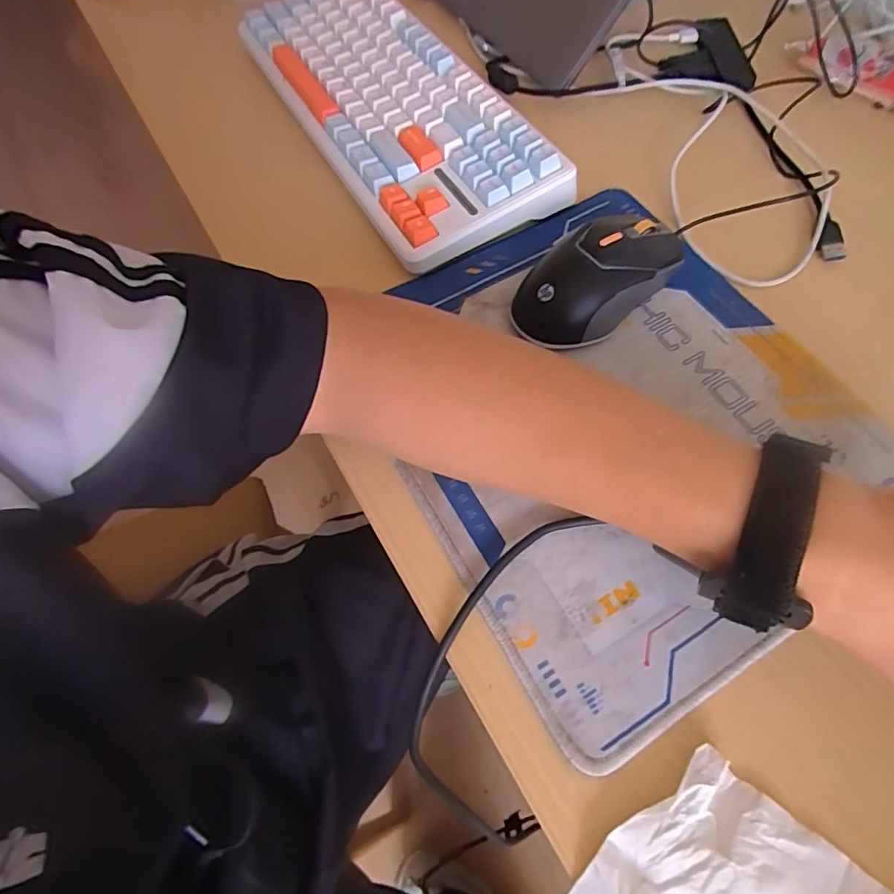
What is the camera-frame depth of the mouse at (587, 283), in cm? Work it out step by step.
Edge pixels: (527, 340), (659, 222)
Real size across the view ≈ 11.0 cm
Size in the image = √((659 - 527)² + (340 - 222)²) = 177 px
Focal length ≈ 520 px
Distance = focal length · real size / size in the image = 520 · 11.0 / 177 = 32.3 cm
